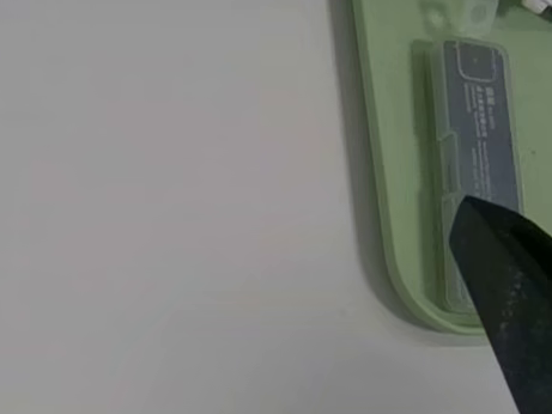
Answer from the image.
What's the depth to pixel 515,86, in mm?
Roughly 405 mm
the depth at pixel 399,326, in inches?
Roughly 13.5 in
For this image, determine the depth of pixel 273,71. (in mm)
Roughly 356 mm
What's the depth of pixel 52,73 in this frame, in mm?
Roughly 314 mm
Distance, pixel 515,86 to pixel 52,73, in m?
Roughly 0.222 m
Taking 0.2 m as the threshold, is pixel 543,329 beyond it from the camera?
No
